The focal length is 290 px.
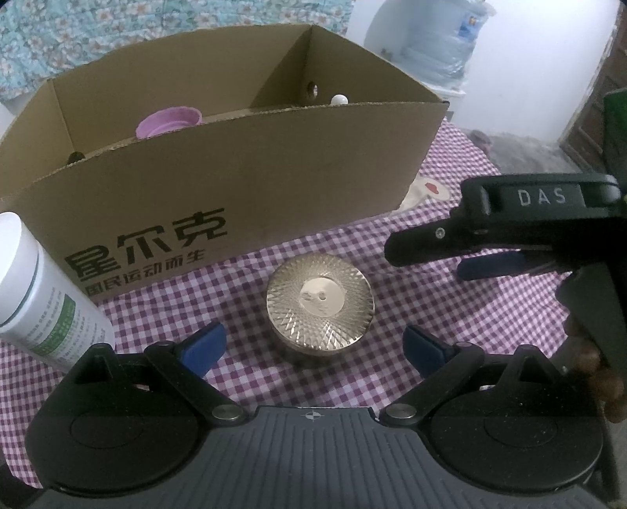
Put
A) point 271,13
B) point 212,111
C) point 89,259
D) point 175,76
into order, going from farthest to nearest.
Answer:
point 271,13 > point 212,111 > point 175,76 > point 89,259

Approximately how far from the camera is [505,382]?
0.065 m

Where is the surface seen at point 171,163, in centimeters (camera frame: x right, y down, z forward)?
(-6.4, -4.2, 11.5)

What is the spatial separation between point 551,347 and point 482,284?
0.100m

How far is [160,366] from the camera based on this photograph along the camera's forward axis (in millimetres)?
77

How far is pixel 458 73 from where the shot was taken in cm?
79.1

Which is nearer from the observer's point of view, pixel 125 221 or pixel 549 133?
pixel 125 221

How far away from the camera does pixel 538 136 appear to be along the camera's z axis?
64.18 inches

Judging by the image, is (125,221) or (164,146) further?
(125,221)

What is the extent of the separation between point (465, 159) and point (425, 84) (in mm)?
691

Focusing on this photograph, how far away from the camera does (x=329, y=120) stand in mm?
137

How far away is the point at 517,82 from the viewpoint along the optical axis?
1151 millimetres

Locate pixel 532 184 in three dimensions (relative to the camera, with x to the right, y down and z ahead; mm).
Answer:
(85, -29, 90)

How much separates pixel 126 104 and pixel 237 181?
215mm

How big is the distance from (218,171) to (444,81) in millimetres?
1019

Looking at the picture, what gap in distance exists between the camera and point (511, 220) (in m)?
0.093

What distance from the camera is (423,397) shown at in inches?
2.61

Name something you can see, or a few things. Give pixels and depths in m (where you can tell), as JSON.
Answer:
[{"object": "floral curtain", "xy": [78, 35]}, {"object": "cardboard box", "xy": [234, 172], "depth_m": 0.139}, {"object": "white bottle", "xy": [42, 297]}, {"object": "round gold-lidded jar", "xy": [319, 303], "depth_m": 0.144}, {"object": "white ball", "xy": [338, 100]}, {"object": "pink cup", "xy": [169, 121], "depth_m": 0.261}]
